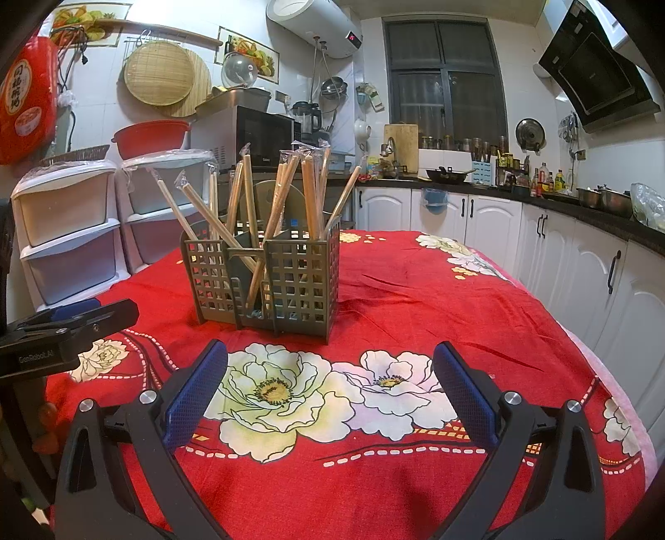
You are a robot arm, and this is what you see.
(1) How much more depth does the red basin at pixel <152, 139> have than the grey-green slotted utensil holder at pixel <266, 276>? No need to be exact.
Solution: 32 centimeters
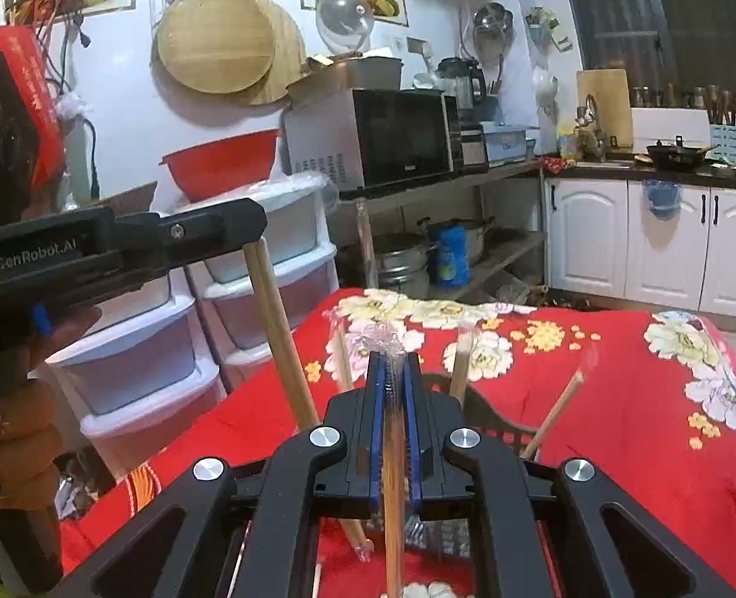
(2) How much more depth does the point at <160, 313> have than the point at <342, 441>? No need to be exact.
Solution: 56 centimeters
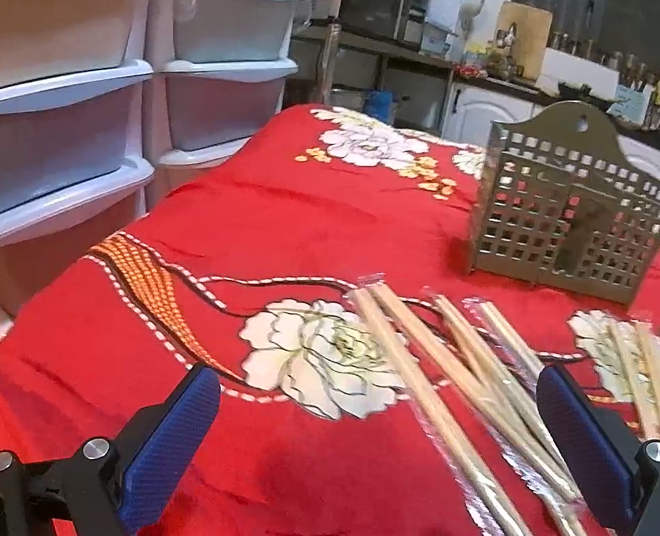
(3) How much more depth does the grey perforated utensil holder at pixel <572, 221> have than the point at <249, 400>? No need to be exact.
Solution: 9 centimeters
